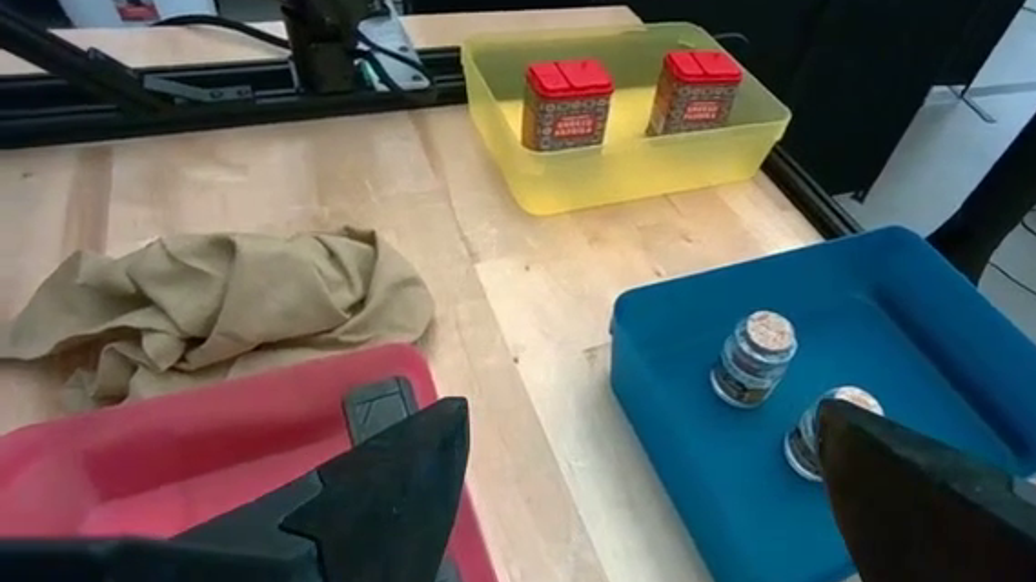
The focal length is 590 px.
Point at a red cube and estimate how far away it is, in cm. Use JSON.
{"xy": [568, 84], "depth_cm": 46.2}
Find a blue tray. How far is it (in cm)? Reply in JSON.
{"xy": [903, 335], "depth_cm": 45.0}
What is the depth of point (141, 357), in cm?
29.2
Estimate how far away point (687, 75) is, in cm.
50.0
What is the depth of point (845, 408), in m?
0.10
